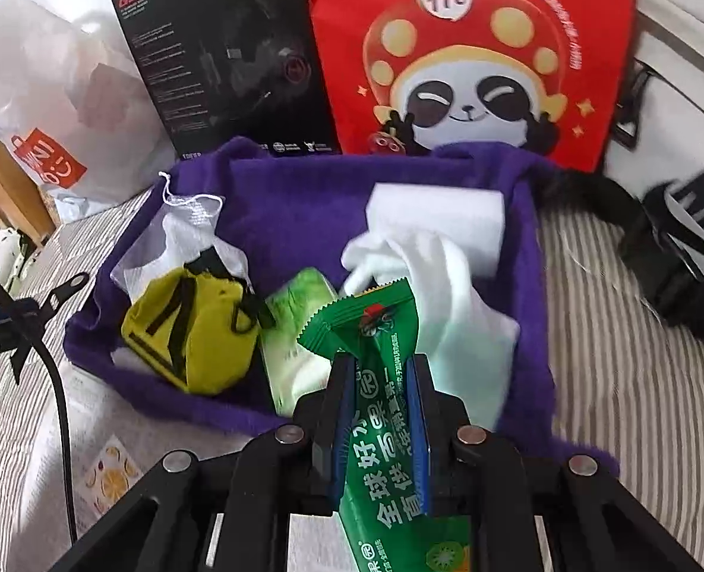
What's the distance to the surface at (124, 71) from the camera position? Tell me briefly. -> Somewhere near 30.2 cm.
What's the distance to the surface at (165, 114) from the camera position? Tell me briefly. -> Somewhere near 33.3 cm.
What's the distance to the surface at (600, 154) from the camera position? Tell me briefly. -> Somewhere near 22.8 cm.
